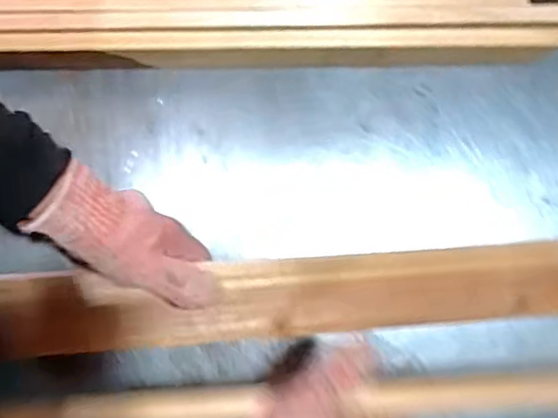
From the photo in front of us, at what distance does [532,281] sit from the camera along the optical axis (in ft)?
1.666

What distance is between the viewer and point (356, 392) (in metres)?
0.428

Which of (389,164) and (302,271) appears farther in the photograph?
(389,164)

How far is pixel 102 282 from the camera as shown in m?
0.451

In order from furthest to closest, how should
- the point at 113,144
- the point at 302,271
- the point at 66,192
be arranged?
the point at 113,144
the point at 302,271
the point at 66,192

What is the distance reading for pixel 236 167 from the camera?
1.797 feet

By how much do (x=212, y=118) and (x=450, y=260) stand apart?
0.755 feet

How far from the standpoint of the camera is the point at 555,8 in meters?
0.496

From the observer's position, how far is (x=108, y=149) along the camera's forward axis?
0.531 meters

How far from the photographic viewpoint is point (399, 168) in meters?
0.550

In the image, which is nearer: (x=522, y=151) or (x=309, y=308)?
(x=309, y=308)

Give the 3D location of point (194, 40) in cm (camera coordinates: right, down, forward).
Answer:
(-6.9, -13.7, 47.9)

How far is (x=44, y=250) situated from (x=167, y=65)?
19.3cm

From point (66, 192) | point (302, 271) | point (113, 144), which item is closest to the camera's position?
point (66, 192)

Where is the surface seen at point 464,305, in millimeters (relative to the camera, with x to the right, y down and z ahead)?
(142, 72, 500)

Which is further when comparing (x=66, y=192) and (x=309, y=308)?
(x=309, y=308)

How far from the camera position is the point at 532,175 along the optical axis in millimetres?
553

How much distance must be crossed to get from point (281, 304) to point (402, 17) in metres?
0.249

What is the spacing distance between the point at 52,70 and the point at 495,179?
15.93 inches

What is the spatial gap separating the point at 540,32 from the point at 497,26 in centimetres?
3.4

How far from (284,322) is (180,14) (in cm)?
25.8

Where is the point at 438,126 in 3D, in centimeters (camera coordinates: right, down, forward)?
(13.9, -7.4, 54.6)

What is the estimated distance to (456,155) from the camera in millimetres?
548
